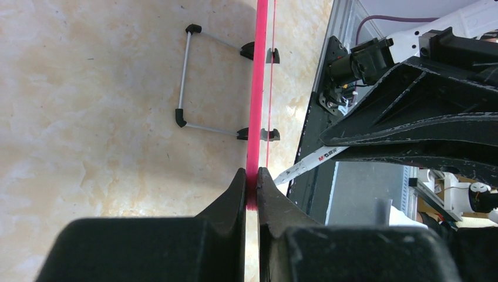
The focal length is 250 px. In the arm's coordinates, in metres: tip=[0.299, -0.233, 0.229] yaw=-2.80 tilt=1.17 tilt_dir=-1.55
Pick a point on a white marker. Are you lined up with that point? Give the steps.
White marker: pixel (315, 158)
Going straight down, the gripper lands at: (151, 183)
Gap right in the image ≈ 0.059 m
Gap up in the image ≈ 0.014 m
Image right, in the arm's axes = (cos(yaw), sin(yaw)) = (cos(-2.80), sin(-2.80)) = (-0.942, -0.335)
Image up, in the arm's axes = (-sin(yaw), cos(yaw)) = (0.335, -0.942)
Move = gap right × image right + gap up × image up = 0.059 × (-0.942, -0.335) + 0.014 × (0.335, -0.942) = (-0.051, -0.033) m
Target = tip + move = (0.299, -0.233) + (-0.051, -0.033) = (0.248, -0.266) m
Length of the move = √((-0.051)² + (-0.033)²) = 0.061 m
Lined up (within 0.02 m)? 0.061 ≥ 0.02, so no
